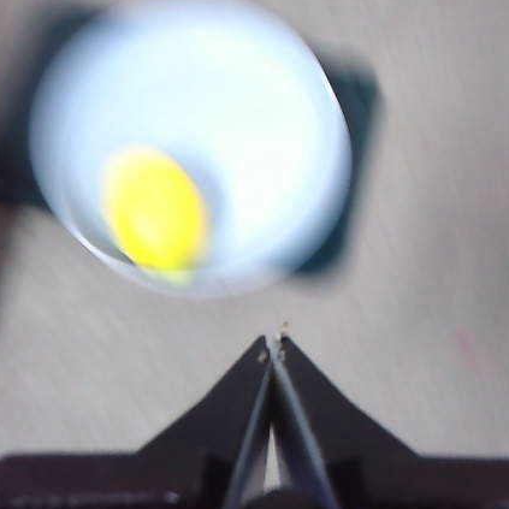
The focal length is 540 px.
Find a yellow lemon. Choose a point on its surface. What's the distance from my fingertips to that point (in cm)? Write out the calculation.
Where the fingertips would meet: at (272, 349), depth ≈ 13.4 cm
Yellow lemon: at (155, 215), depth ≈ 31.6 cm
Ahead = object depth − fingertip depth = 31.6 − 13.4 = 18.2 cm
Right of the fingertips ≈ -6.8 cm
Down from the fingertips ≈ -4.3 cm
Straight-line distance = √(ahead² + right² + down²) = √(18.2² + (-6.8)² + (-4.3)²) = 19.9 cm
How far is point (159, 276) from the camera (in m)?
0.34
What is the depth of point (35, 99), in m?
0.41
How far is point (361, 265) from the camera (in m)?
0.37
